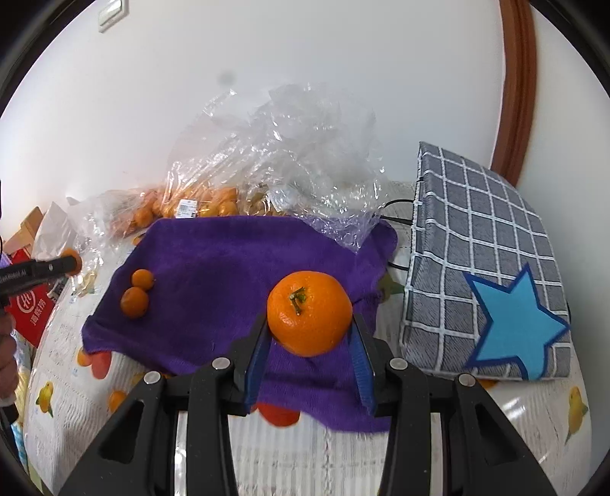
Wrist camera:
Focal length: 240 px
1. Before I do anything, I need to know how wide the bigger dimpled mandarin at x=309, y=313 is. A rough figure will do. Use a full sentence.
The bigger dimpled mandarin at x=309, y=313 has a width of 4 cm.
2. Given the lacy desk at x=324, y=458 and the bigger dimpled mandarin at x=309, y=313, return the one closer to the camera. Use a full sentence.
Between the lacy desk at x=324, y=458 and the bigger dimpled mandarin at x=309, y=313, the one closer to the camera is the bigger dimpled mandarin.
